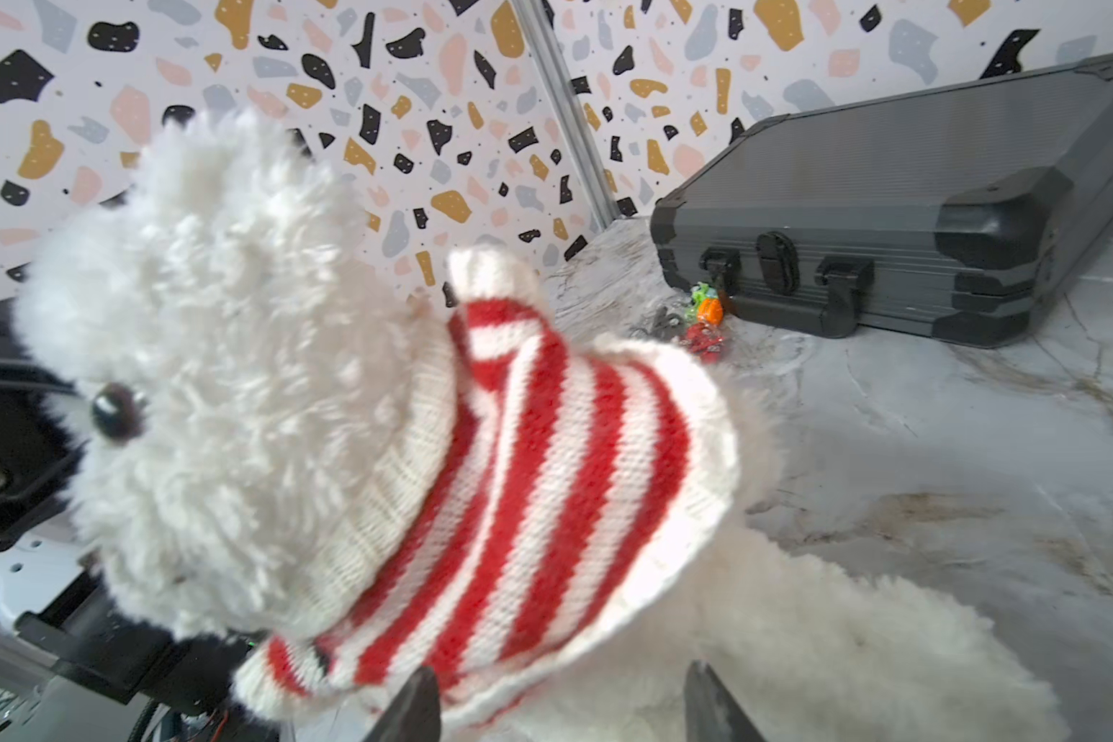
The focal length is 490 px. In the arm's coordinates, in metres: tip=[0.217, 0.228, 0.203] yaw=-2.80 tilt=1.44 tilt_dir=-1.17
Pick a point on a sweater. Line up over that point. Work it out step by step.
Sweater: pixel (574, 505)
Going straight down, the gripper lands: below the image
Error right in the image ≈ 0.010 m
Error up in the image ≈ 0.032 m
Image right, in the arm's axes = (cos(yaw), sin(yaw)) = (cos(-2.80), sin(-2.80)) = (-0.942, -0.335)
Image up, in the arm's axes = (-sin(yaw), cos(yaw)) = (0.335, -0.942)
Move = error right × image right + error up × image up = 0.010 × (-0.942, -0.335) + 0.032 × (0.335, -0.942) = (0.001, -0.033) m
Target = tip + move = (0.217, 0.228) + (0.001, -0.033) = (0.218, 0.195) m
Distance to move = √(0.001² + (-0.033)²) = 0.033 m
Lined up already (within 0.02 m)? 0.033 ≥ 0.02, so no
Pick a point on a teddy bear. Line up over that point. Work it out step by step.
Teddy bear: pixel (397, 487)
Going straight down, the gripper lands: below the image
Error right in the image ≈ -0.029 m
Error up in the image ≈ 0.039 m
Image right, in the arm's axes = (cos(yaw), sin(yaw)) = (cos(-2.80), sin(-2.80)) = (-0.942, -0.335)
Image up, in the arm's axes = (-sin(yaw), cos(yaw)) = (0.335, -0.942)
Move = error right × image right + error up × image up = -0.029 × (-0.942, -0.335) + 0.039 × (0.335, -0.942) = (0.040, -0.027) m
Target = tip + move = (0.217, 0.228) + (0.040, -0.027) = (0.257, 0.201) m
Distance to move = √(0.040² + (-0.027)²) = 0.048 m
Lined up already (within 0.02 m)? 0.048 ≥ 0.02, so no
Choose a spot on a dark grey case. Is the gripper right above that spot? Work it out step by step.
Dark grey case: pixel (920, 211)
Going straight down, the gripper lands: below the image
Error right in the image ≈ 0.222 m
Error up in the image ≈ 0.276 m
Image right, in the arm's axes = (cos(yaw), sin(yaw)) = (cos(-2.80), sin(-2.80)) = (-0.942, -0.335)
Image up, in the arm's axes = (-sin(yaw), cos(yaw)) = (0.335, -0.942)
Move = error right × image right + error up × image up = 0.222 × (-0.942, -0.335) + 0.276 × (0.335, -0.942) = (-0.117, -0.334) m
Target = tip + move = (0.217, 0.228) + (-0.117, -0.334) = (0.100, -0.106) m
Distance to move = √((-0.117)² + (-0.334)²) = 0.354 m
Lined up (within 0.02 m)? 0.354 ≥ 0.02, so no
